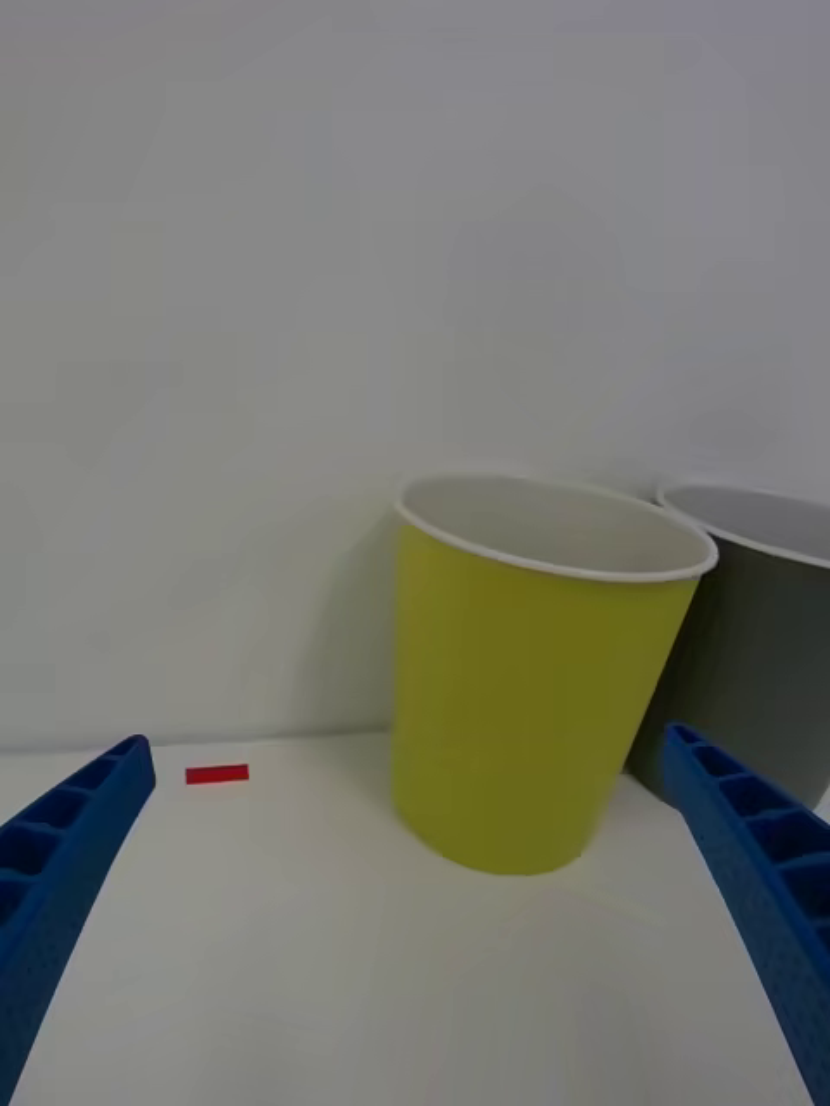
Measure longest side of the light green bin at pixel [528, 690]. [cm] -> 27.8
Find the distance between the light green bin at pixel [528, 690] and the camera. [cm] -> 38.6
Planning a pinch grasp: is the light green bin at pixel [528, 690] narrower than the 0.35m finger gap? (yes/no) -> yes
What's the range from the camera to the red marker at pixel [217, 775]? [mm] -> 503
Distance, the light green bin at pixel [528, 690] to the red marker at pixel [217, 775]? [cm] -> 25.6
